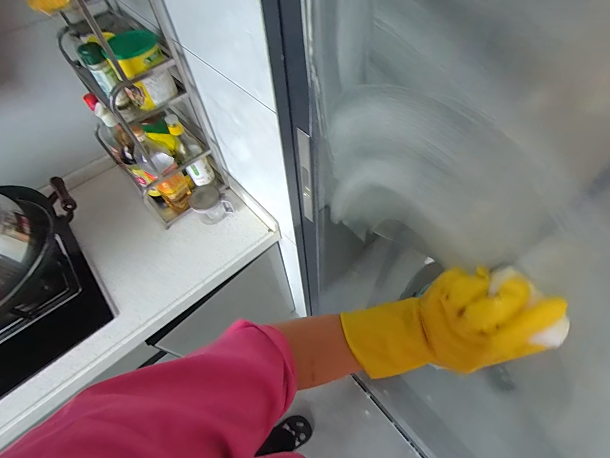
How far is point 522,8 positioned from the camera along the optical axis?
0.168 metres

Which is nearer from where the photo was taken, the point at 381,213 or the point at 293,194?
the point at 381,213

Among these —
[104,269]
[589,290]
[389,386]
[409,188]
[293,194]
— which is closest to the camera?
[589,290]

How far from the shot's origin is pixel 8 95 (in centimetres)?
68.0

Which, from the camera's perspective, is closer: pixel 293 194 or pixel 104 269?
pixel 293 194

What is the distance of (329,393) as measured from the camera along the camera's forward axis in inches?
50.37

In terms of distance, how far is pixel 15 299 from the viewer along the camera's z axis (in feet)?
1.854

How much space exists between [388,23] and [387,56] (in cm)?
2.4

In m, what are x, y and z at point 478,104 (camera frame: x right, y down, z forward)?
(0.126, -0.090, 0.216)

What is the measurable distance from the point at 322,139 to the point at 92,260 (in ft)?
2.405

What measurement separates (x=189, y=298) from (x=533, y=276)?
674 millimetres

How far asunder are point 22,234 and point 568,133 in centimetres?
92.3

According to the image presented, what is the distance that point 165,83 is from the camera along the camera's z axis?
0.596 m

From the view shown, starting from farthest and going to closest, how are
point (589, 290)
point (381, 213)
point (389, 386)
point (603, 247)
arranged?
point (389, 386) > point (381, 213) > point (589, 290) > point (603, 247)

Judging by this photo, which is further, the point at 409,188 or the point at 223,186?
the point at 223,186

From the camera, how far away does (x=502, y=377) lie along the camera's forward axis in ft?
3.650

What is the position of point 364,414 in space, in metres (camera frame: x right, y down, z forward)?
(0.246, 0.771, 1.229)

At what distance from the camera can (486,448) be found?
1.078m

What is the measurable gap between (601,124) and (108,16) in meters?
0.970

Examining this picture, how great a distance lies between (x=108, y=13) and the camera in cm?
71.1

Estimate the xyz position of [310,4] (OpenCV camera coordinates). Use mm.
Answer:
(5, -211, 277)

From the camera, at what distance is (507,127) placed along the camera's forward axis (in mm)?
210

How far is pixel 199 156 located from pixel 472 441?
1374mm
